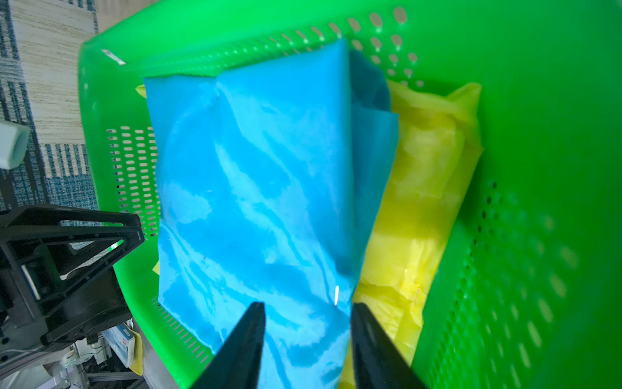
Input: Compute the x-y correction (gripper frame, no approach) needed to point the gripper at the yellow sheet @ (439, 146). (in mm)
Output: right by 64; up by 59
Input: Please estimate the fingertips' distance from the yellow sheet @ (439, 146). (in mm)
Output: 97
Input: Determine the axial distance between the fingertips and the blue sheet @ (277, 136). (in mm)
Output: 50
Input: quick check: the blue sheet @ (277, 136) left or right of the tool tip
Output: left
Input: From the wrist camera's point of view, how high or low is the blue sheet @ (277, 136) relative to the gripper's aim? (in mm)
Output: up by 62
